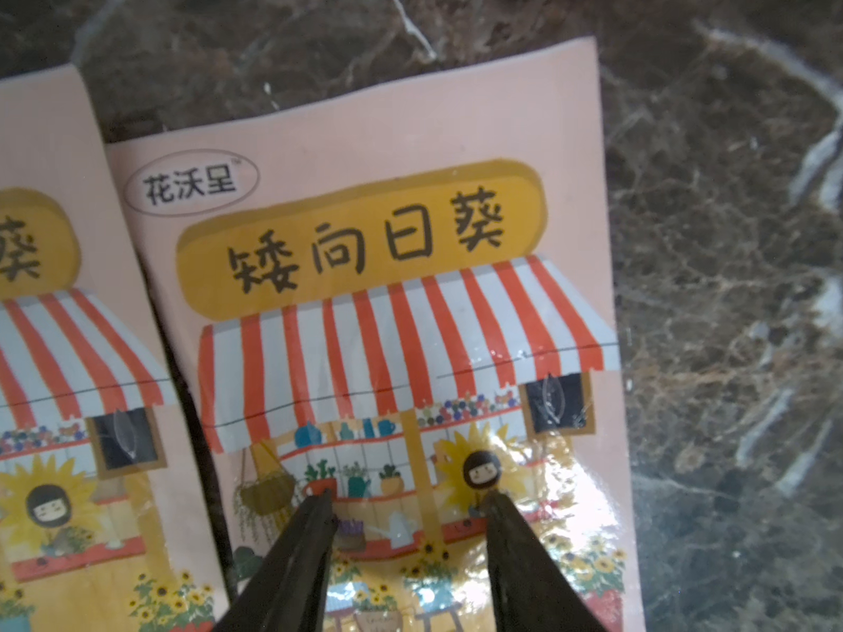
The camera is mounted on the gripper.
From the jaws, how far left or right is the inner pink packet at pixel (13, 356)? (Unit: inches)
left: 3.8
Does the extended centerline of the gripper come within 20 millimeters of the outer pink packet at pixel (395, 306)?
nope
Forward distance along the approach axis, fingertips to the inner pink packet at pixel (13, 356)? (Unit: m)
0.011
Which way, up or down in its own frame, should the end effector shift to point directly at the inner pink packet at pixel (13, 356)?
up
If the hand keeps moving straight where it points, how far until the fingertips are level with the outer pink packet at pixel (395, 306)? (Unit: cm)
1.9
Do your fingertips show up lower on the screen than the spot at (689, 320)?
yep
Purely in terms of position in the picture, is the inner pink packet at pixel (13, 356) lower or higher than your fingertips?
higher
